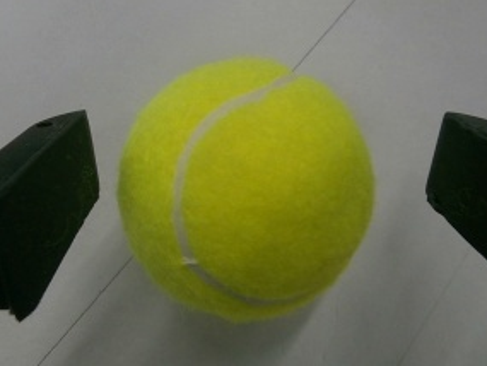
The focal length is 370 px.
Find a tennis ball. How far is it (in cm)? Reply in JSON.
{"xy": [245, 171], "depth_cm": 7.0}
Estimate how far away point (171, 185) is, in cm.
7.2
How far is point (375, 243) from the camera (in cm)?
13.2
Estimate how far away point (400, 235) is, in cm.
13.3
